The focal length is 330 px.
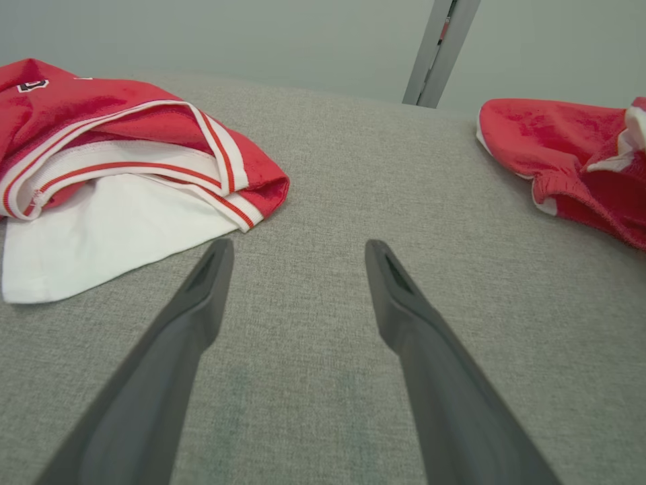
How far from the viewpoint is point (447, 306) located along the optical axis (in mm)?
186

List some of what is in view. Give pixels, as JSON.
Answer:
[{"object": "garment", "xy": [592, 169]}]

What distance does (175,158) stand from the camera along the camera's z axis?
0.206 metres

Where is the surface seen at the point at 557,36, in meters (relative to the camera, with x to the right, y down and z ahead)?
(0.431, -0.379, 0.615)

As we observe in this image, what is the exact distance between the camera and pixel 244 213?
19.4cm

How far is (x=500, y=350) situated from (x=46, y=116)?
0.948 ft

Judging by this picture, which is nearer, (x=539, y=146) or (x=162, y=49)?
(x=539, y=146)

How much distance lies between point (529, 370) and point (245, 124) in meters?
0.263

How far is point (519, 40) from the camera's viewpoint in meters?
0.619

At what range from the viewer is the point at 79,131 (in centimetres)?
18.3

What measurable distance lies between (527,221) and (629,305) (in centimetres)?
7.6

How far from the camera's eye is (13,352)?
129mm

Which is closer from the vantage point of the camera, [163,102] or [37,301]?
[37,301]

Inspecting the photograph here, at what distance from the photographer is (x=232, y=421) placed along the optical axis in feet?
0.434

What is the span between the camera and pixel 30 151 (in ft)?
0.571

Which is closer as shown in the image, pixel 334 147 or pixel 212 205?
pixel 212 205

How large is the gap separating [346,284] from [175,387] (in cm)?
12.6

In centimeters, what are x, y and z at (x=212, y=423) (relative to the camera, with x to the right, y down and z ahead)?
(-4.5, 7.4, 13.1)
